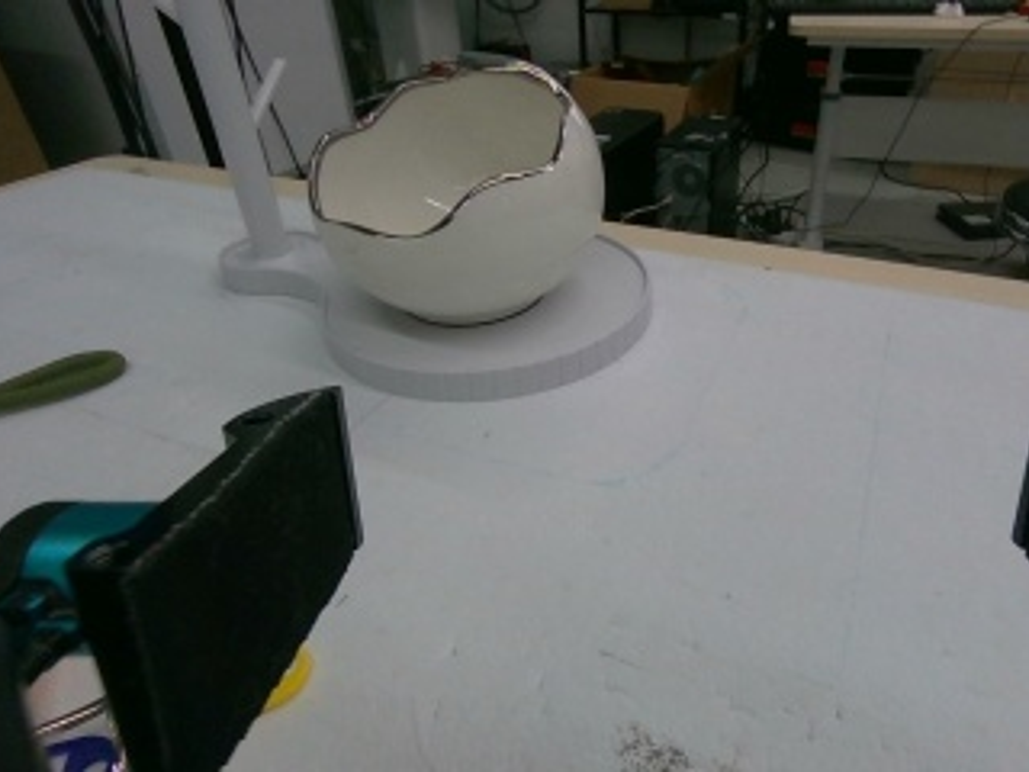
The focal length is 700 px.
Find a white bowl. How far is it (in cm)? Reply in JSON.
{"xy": [483, 130], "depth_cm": 35.4}
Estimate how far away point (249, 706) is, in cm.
6.6
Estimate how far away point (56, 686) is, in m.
0.194
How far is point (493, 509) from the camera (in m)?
0.248
